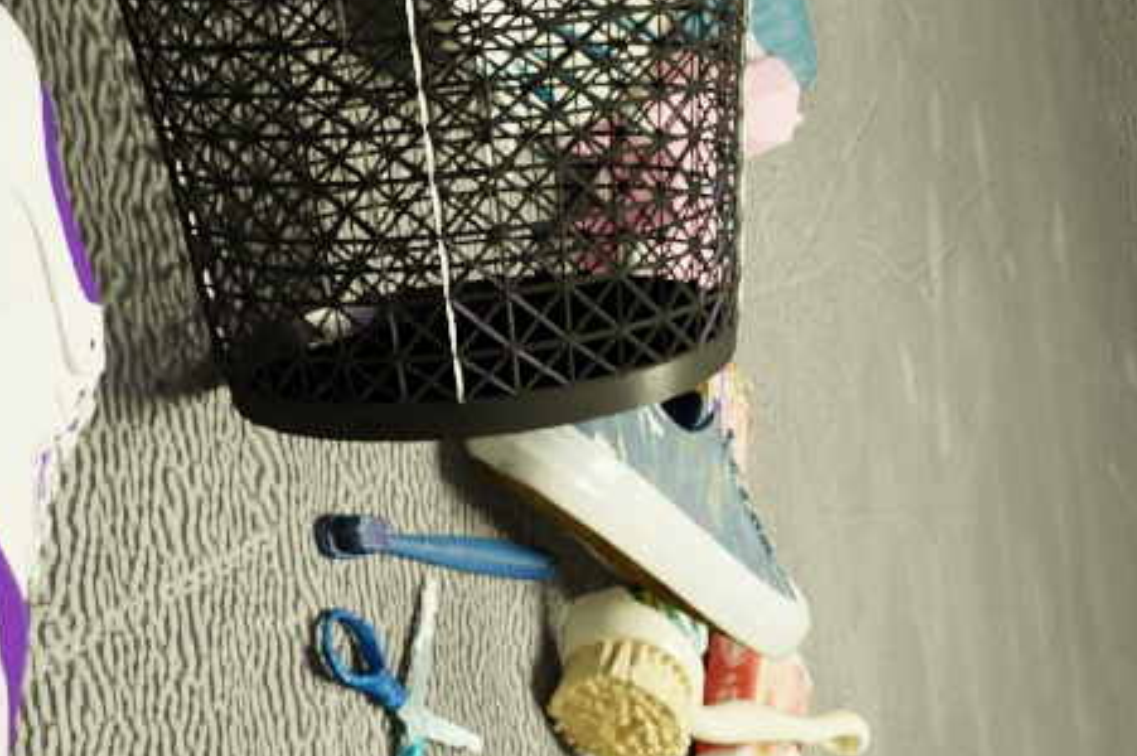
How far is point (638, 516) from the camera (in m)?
0.94
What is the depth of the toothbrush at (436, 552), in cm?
87.7
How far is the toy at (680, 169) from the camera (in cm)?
105.6
